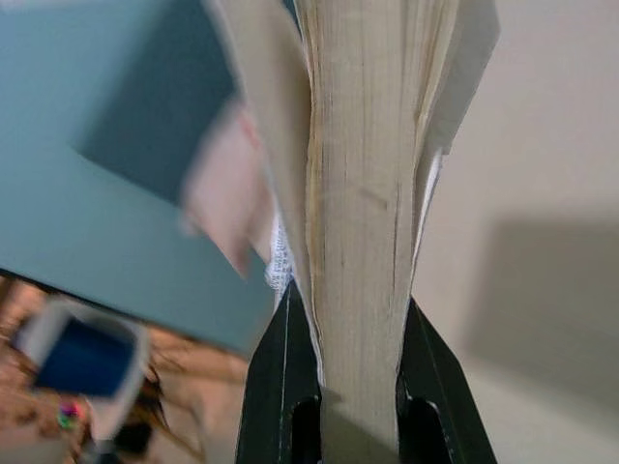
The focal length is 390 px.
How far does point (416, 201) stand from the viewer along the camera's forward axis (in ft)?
0.233

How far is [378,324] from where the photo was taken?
0.068 m

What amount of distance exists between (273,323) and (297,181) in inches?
1.16

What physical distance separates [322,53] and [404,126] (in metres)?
0.020

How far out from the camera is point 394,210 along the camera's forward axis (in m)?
0.069

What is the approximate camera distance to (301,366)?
0.069 metres

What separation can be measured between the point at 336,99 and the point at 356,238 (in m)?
0.025

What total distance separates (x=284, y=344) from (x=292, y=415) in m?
0.014

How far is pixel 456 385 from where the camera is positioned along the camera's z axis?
0.221 ft

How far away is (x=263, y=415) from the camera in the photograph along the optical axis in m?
0.063

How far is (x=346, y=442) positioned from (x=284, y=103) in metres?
0.063

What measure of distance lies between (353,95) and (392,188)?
0.018 m

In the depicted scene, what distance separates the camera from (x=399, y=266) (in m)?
0.069

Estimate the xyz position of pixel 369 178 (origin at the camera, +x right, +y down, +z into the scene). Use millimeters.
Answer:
(10, -9, 69)

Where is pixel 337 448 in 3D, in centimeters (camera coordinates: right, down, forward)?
(0.5, 3.9, 6.8)

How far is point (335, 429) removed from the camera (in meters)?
0.068

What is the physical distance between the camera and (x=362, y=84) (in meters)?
0.069

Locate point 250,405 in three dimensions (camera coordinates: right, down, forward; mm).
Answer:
(-10, 29, 65)
